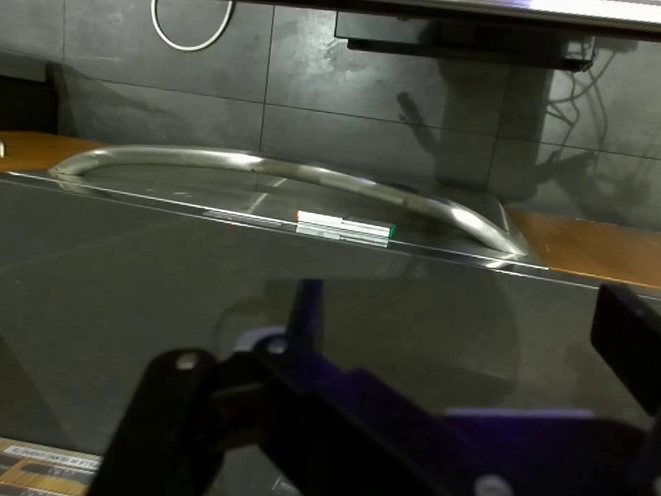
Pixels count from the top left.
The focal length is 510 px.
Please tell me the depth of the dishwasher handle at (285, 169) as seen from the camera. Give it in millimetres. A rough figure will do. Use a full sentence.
From the lens, the dishwasher handle at (285, 169) is about 623 mm away.

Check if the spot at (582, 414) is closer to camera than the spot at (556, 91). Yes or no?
yes

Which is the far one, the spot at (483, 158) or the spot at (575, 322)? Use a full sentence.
Between the spot at (483, 158) and the spot at (575, 322), the more distant from the lens is the spot at (483, 158).

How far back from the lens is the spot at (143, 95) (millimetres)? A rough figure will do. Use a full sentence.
In camera coordinates, the spot at (143, 95) has a depth of 1463 mm.

